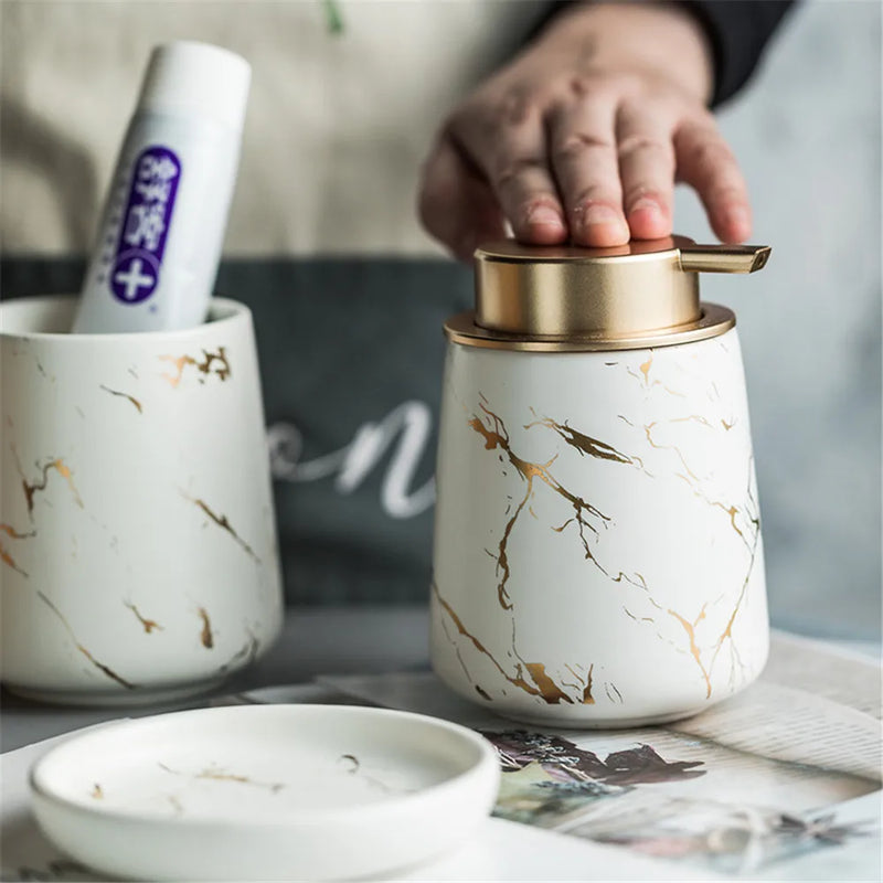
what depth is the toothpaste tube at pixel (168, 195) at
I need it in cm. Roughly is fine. 59 cm
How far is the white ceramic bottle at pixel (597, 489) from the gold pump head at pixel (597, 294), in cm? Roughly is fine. 5 cm
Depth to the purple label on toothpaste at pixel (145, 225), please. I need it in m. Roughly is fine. 0.59 m
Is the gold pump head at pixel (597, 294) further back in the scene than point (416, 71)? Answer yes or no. No
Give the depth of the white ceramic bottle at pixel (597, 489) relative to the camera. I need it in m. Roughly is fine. 0.53 m
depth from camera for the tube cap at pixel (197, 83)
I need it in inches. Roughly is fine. 23 in
